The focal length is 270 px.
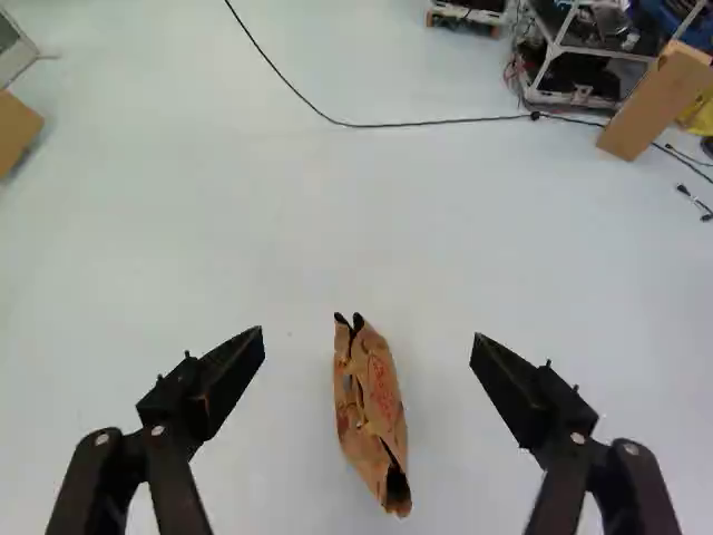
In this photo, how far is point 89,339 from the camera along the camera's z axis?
93.0cm

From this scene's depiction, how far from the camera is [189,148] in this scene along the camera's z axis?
139.1cm

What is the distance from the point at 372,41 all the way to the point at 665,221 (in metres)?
2.105

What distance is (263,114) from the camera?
5.003 feet

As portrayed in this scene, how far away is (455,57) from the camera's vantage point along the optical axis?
1819mm

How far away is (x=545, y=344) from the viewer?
3.107 ft

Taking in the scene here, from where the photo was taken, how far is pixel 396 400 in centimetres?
77.0

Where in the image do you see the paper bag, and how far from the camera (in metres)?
[381, 385], 0.696 metres

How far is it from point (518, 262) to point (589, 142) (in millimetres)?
980

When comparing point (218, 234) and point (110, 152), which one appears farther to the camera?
point (110, 152)

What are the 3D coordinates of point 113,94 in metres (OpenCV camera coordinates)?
(-1.597, -1.161, 1.617)

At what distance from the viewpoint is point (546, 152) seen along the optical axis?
1408mm

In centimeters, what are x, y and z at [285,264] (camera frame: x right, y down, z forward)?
(-32.8, -5.6, 108.3)

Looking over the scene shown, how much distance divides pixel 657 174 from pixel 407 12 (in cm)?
215.1

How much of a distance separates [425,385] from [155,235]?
4.120 ft

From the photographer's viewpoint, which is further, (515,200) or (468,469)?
(515,200)

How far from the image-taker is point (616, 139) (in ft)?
4.499

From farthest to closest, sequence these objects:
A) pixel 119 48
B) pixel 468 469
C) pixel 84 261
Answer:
pixel 119 48 → pixel 84 261 → pixel 468 469
